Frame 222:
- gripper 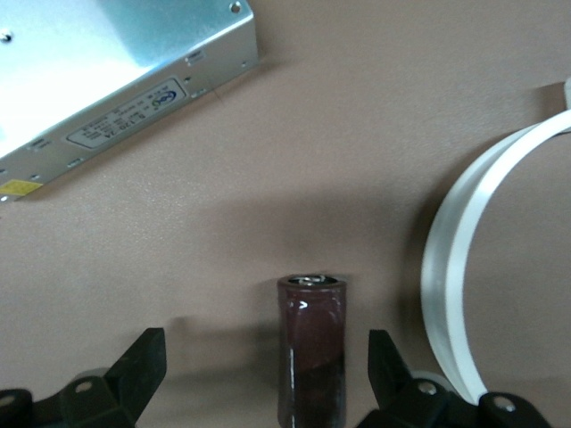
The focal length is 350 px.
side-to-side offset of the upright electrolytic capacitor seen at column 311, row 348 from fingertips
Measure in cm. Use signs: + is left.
-2.0
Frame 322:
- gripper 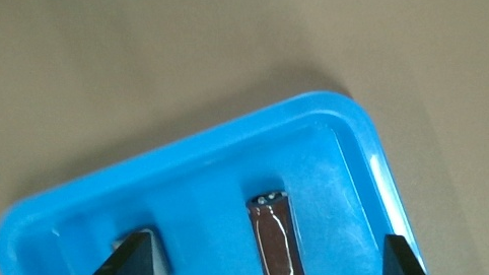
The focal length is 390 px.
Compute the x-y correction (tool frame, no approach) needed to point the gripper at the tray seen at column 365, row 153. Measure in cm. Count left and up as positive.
[-5.6, 2.6]
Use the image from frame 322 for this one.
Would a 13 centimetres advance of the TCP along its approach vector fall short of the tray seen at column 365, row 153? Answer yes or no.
No
